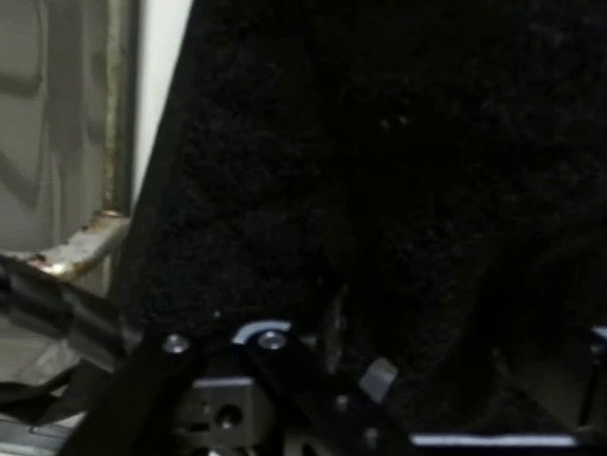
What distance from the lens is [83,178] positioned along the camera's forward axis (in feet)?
0.560

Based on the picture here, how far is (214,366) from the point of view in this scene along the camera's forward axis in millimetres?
120

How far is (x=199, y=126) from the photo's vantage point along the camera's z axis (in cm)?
14.3

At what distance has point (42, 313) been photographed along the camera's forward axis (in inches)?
4.99

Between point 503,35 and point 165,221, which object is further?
point 165,221

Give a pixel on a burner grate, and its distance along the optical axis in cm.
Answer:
[78,243], 14.4 cm

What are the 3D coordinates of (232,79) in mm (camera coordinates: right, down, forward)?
(-16, -34, 138)

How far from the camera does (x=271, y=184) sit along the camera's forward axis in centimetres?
14.7

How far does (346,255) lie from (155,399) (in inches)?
2.59

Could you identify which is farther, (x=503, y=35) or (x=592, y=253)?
(x=592, y=253)

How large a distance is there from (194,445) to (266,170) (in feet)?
0.217

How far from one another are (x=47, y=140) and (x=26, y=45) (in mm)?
26

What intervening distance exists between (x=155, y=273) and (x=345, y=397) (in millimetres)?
77

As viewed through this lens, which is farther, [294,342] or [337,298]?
[337,298]

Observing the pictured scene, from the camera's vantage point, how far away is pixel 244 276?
15.6 cm

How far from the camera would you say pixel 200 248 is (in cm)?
15.4

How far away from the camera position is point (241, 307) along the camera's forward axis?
6.29 inches

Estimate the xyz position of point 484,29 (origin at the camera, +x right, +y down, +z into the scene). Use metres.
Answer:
(0.039, -0.042, 0.129)
